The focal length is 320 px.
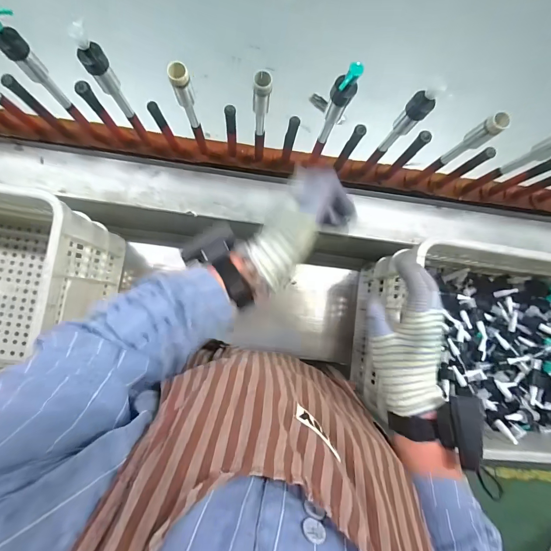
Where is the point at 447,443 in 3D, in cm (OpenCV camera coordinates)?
(18.7, 18.4, 35.6)

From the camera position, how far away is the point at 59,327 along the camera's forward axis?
32.0 cm

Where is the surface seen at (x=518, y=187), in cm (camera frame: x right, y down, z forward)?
(46.4, -16.9, 63.3)

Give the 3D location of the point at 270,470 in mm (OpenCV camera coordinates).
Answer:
(-3, 121, 199)

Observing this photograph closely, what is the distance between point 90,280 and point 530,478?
1917 millimetres

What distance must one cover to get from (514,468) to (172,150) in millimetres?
1901

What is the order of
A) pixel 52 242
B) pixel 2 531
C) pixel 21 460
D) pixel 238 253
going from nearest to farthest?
pixel 2 531
pixel 21 460
pixel 238 253
pixel 52 242

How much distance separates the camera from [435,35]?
0.84 m

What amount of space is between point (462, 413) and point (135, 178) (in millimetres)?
646

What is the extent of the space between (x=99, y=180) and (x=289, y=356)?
1.613 feet

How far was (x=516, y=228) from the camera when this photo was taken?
706mm

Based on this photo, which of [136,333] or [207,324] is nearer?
[136,333]

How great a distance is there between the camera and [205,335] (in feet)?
1.28

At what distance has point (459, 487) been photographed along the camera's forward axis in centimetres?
35.3

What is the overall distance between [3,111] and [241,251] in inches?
20.62

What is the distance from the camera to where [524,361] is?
675 mm

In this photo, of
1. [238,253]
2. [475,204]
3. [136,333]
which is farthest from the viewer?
[475,204]

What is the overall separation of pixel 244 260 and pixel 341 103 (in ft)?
0.83

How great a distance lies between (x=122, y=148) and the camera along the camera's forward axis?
1.964 feet

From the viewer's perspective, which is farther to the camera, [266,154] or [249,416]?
[266,154]

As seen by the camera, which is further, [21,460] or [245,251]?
[245,251]

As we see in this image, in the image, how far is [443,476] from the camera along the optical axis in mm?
354

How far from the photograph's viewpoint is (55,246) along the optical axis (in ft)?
1.62
